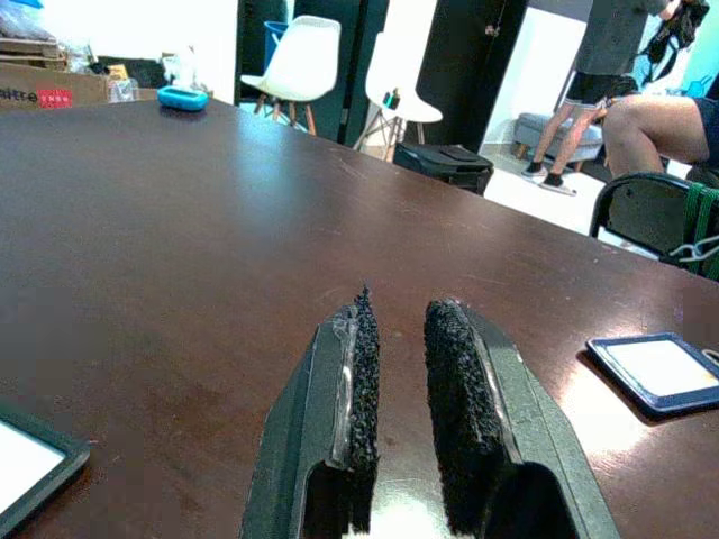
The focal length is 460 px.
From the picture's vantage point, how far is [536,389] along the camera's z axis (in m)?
0.078

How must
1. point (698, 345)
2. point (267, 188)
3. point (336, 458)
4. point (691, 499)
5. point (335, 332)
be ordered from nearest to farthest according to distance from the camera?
point (336, 458) < point (335, 332) < point (691, 499) < point (698, 345) < point (267, 188)

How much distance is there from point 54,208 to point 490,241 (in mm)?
419

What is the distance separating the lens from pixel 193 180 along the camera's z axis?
1.603 ft

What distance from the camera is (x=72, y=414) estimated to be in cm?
21.4

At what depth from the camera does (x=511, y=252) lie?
0.486 m

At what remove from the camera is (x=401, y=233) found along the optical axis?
477 mm

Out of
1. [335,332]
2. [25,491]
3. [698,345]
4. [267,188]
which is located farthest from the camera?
[267,188]

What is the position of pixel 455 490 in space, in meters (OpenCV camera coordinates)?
(0.016, 0.039, 0.077)

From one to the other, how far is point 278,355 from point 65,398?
0.110 metres

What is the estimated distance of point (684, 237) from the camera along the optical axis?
75.4cm

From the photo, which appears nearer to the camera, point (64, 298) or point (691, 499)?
point (691, 499)

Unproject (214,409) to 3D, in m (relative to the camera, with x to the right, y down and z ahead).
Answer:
(-0.075, 0.075, 0.233)

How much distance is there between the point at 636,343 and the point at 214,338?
0.321 m

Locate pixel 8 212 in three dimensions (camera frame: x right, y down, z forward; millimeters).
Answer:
(-284, -41, 367)

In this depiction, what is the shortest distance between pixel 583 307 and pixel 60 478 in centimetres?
39.6

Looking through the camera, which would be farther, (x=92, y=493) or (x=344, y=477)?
(x=92, y=493)

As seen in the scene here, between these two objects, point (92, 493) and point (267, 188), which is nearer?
point (92, 493)

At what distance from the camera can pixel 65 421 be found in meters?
0.209

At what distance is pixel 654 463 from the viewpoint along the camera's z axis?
25.6 centimetres

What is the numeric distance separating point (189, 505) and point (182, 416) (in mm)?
48

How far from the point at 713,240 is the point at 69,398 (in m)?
0.874

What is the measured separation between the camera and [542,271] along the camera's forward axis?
46.1 centimetres
